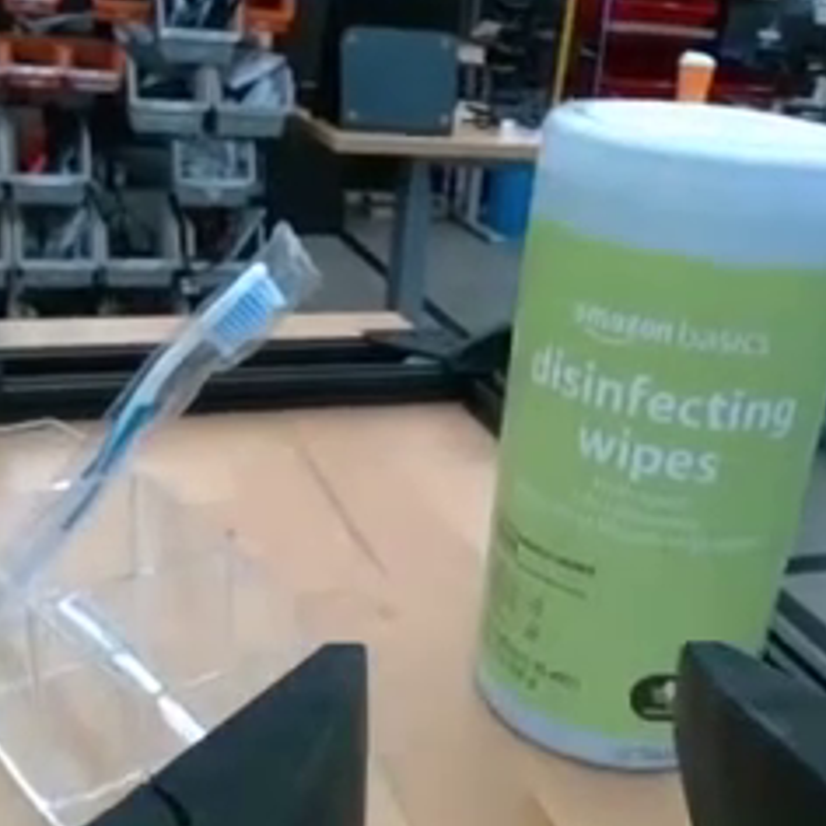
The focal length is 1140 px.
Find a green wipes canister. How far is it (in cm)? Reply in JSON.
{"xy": [705, 204], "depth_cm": 31.2}
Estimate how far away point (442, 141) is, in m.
2.145
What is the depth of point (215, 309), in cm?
37.6
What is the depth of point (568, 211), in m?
0.337
